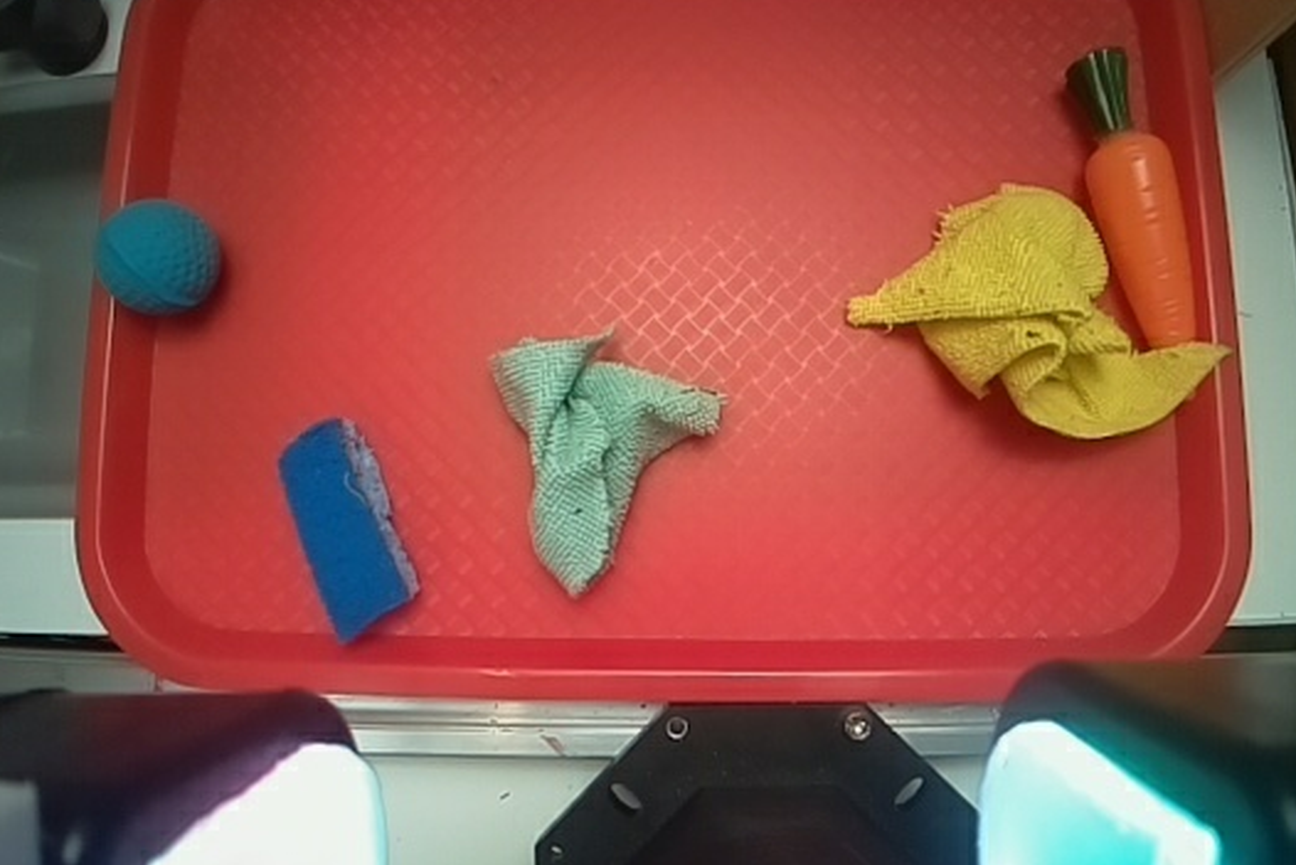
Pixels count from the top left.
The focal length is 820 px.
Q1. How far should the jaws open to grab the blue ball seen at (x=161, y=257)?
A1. 44 millimeters.

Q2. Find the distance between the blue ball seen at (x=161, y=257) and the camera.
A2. 289 millimeters.

